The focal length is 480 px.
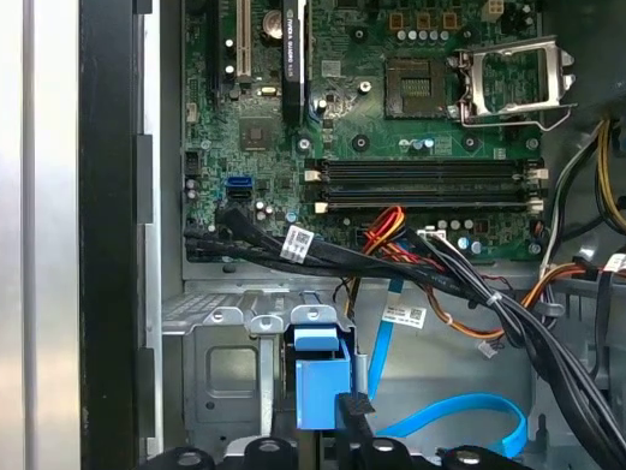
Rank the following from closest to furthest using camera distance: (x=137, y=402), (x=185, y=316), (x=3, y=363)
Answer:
(x=137, y=402) → (x=185, y=316) → (x=3, y=363)

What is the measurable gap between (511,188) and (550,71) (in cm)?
7.7

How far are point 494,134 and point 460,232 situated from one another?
0.072 meters

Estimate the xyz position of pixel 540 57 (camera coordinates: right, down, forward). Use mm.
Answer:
(153, -120, 327)

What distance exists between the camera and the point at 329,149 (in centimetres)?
32.4

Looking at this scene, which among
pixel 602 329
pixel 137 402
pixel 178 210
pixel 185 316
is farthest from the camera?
pixel 178 210

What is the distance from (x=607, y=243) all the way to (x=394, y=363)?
0.169 meters

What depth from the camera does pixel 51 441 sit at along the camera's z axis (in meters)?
0.328

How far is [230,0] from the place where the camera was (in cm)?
31.6

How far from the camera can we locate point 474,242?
1.071 ft

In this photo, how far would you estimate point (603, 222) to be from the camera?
1.119 ft

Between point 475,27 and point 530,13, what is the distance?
40 mm

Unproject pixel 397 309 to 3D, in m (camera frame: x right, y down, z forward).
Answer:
(0.049, 0.044, 0.285)

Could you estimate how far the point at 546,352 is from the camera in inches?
9.86

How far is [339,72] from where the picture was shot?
1.069 feet

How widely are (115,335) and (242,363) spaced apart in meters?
0.183

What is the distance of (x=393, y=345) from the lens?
0.343 m

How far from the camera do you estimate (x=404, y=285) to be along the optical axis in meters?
0.289

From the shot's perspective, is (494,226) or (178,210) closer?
(178,210)

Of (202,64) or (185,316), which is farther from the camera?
(202,64)

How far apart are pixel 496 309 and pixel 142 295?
0.610 ft

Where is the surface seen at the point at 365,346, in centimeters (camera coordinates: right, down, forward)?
(3.7, 7.9, 33.9)

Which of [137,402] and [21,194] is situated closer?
[137,402]
